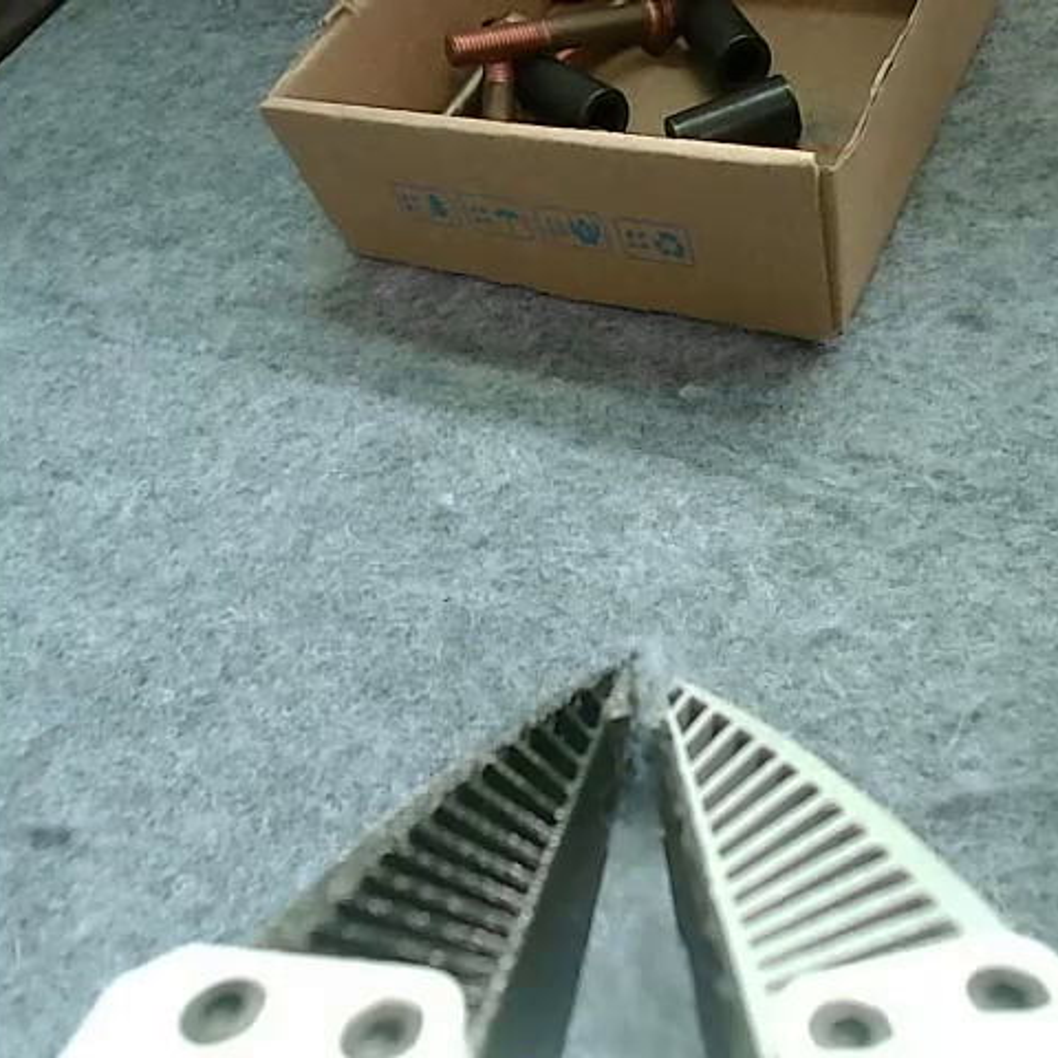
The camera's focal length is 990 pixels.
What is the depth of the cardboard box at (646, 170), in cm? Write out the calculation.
True size ≈ 16.1 cm
Endpoints: (298, 170), (918, 170)
Apparent size = 918 − 298 = 620 px
Depth = focal length × true size / apparent size = 990 × 16.1 / 620 = 25.7 cm
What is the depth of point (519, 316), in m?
0.264
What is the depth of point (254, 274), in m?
0.296
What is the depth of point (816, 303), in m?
0.225
